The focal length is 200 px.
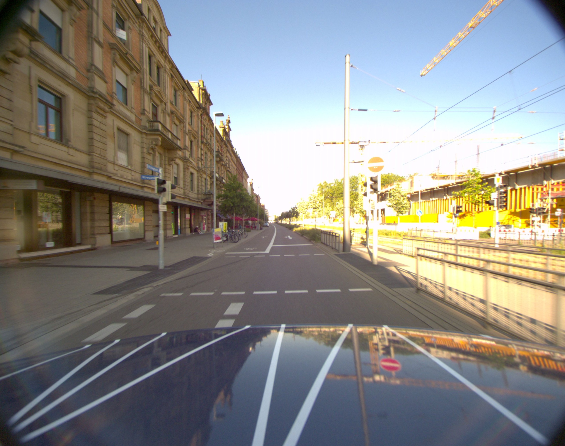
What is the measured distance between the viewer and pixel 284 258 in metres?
9.47

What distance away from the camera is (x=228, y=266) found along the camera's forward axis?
314 inches

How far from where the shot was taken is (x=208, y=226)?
2919 centimetres

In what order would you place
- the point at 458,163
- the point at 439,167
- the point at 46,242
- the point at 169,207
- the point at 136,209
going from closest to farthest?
the point at 46,242 → the point at 136,209 → the point at 169,207 → the point at 458,163 → the point at 439,167

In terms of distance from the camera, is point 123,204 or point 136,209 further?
point 136,209

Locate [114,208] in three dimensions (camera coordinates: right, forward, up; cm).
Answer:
(-1093, 1279, 107)

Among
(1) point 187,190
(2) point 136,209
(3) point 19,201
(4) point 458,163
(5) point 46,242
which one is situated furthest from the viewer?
(4) point 458,163

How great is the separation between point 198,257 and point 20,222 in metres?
8.29

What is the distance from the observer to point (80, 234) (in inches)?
410

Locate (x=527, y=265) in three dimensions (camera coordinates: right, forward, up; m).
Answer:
(8.82, 7.16, -1.44)

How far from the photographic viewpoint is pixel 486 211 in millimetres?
24066

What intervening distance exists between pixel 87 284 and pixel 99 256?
4.96 m

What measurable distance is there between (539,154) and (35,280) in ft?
132

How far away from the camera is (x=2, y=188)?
6.73 m

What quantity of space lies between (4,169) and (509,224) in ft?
116

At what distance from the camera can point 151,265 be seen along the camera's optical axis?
797 centimetres

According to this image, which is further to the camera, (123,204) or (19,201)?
(123,204)

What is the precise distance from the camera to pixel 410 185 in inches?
1777

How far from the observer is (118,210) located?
42.0 feet

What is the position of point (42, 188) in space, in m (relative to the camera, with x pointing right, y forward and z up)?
(-8.54, 7.02, 1.31)

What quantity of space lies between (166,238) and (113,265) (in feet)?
34.6

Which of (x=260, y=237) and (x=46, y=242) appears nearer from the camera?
(x=46, y=242)

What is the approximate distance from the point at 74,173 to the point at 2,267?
493 cm
